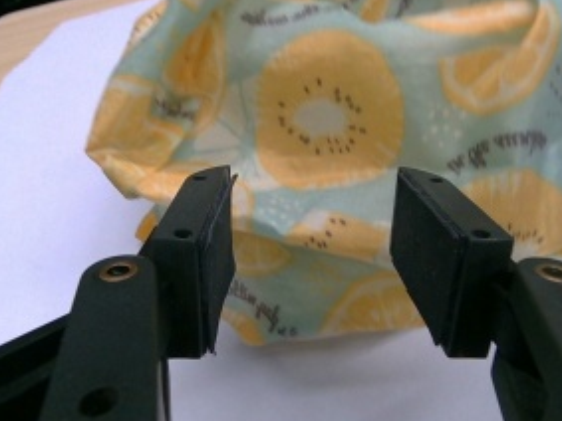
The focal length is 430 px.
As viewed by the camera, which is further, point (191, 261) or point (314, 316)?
point (314, 316)

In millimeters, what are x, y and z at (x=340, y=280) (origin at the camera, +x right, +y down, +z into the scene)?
(21, 24, 149)

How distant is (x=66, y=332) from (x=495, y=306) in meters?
0.070

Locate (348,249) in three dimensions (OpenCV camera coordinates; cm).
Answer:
(1.9, 1.1, 12.4)

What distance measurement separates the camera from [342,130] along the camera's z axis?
0.133 m

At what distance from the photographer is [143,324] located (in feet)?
0.201

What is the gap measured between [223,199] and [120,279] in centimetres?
3.0

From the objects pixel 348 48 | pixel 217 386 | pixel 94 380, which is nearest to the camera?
pixel 94 380

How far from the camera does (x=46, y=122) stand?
278mm

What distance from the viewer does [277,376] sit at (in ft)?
0.558

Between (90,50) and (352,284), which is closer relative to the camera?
(352,284)

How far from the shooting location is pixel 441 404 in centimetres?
16.0

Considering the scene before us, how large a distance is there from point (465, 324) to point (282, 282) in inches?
3.04

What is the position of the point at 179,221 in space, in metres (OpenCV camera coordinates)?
(-0.019, 0.002, 0.082)

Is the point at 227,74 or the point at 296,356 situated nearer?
the point at 227,74

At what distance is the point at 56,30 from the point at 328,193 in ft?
1.092

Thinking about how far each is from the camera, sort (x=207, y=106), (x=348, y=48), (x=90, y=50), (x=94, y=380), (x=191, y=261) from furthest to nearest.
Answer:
(x=90, y=50)
(x=207, y=106)
(x=348, y=48)
(x=191, y=261)
(x=94, y=380)

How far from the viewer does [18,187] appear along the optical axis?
0.796 feet

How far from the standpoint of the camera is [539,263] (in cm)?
7.4

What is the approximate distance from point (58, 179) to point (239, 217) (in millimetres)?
166

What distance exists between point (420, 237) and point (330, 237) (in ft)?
0.128

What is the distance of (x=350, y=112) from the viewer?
0.130m

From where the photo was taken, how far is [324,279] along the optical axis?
14.9 cm
